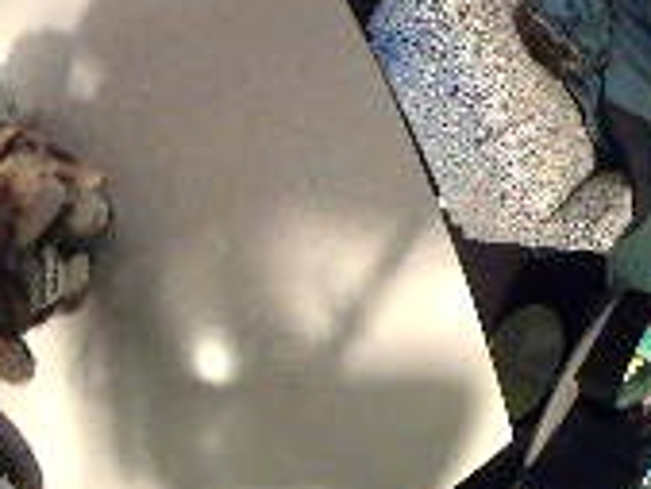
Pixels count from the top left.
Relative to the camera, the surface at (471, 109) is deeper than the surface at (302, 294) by 18.1 inches.
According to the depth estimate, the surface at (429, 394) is 6.0 inches from the camera.
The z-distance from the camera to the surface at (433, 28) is 21.9 inches.
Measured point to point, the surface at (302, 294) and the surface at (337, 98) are 3.8 inches apart.
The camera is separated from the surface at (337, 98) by 5.3 inches.
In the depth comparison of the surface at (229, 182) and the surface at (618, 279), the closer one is the surface at (229, 182).
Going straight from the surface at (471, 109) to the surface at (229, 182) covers 26.4 inches.
